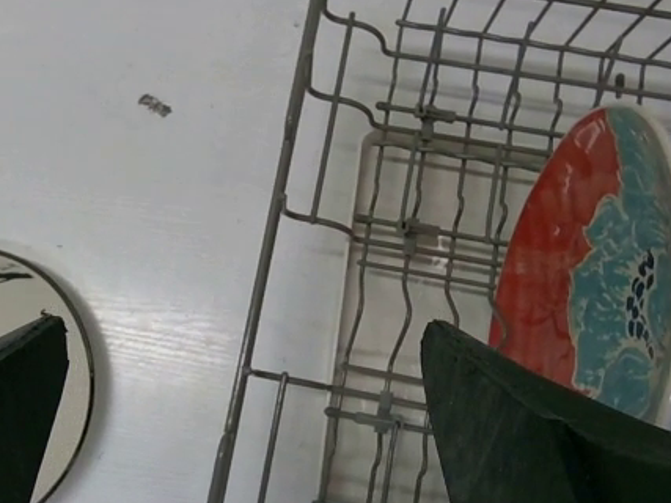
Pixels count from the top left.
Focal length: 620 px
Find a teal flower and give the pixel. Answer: <597, 260>
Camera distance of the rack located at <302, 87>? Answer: about 0.355 metres
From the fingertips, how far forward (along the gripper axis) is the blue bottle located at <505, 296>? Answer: not found
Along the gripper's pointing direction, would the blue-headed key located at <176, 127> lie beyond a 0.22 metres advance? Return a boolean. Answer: blue-headed key not visible
